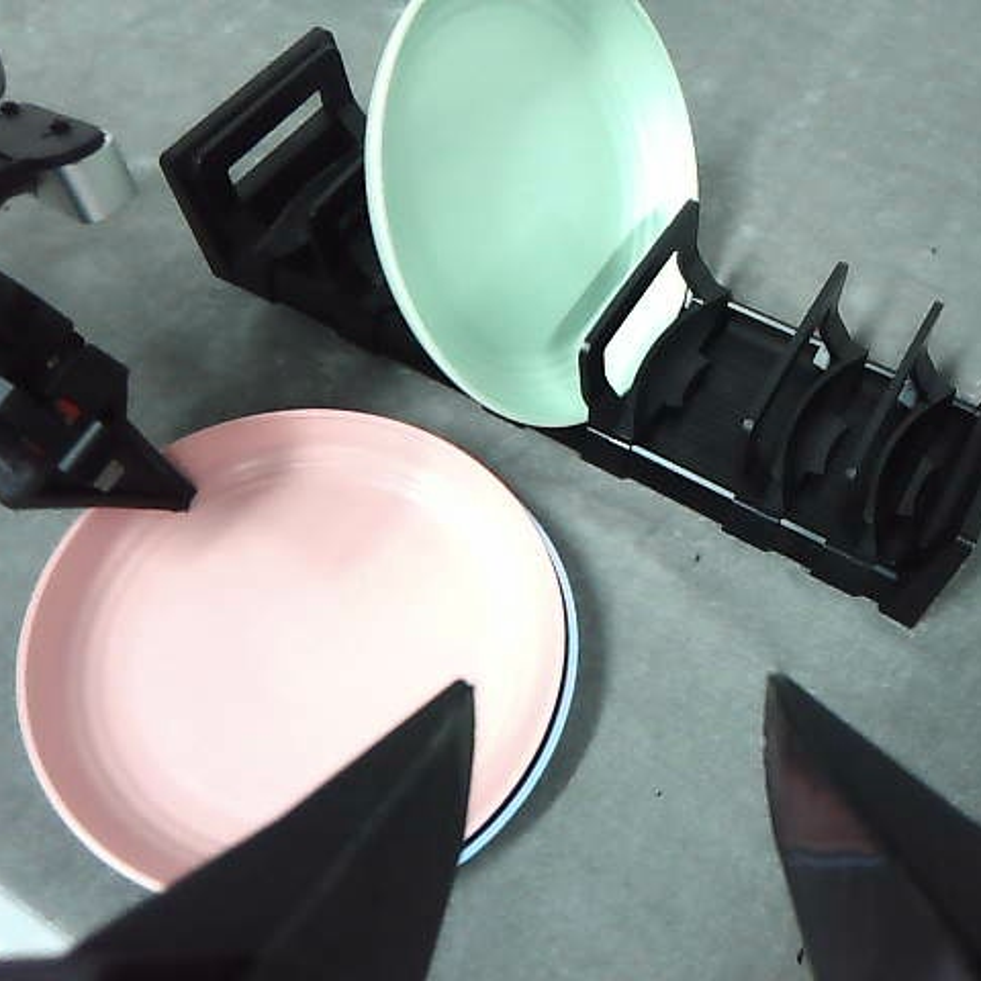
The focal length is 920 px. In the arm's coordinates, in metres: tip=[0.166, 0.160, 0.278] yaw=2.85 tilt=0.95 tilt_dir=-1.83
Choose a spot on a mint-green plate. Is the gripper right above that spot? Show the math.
Mint-green plate: at (522, 195)
Spot straight below the gripper: (646, 957)
Error right in the picture ~ -0.051 m
Error up in the picture ~ 0.297 m
Picture right, in the arm's axes = (cos(yaw), sin(yaw)) = (cos(2.85), sin(2.85)) = (-0.958, 0.287)
Picture up, in the arm's axes = (-sin(yaw), cos(yaw)) = (-0.287, -0.958)
Move = error right * picture right + error up * picture up = -0.051 * (-0.958, 0.287) + 0.297 * (-0.287, -0.958) = (-0.036, -0.299) m
Target = tip + move = (0.166, 0.160) + (-0.036, -0.299) = (0.130, -0.139) m
Distance to move = sqrt((-0.036)**2 + (-0.299)**2) = 0.301 m
Lined up (within 0.02 m)? 0.301 >= 0.02, so no
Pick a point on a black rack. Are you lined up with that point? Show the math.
Black rack: at (806, 438)
Spot straight below the gripper: (646, 957)
Error right in the picture ~ 0.080 m
Error up in the picture ~ 0.218 m
Picture right, in the arm's axes = (cos(yaw), sin(yaw)) = (cos(2.85), sin(2.85)) = (-0.958, 0.287)
Picture up, in the arm's axes = (-sin(yaw), cos(yaw)) = (-0.287, -0.958)
Move = error right * picture right + error up * picture up = 0.080 * (-0.958, 0.287) + 0.218 * (-0.287, -0.958) = (-0.139, -0.186) m
Target = tip + move = (0.166, 0.160) + (-0.139, -0.186) = (0.027, -0.026) m
Distance to move = sqrt((-0.139)**2 + (-0.186)**2) = 0.232 m
Lined up (within 0.02 m)? 0.232 >= 0.02, so no
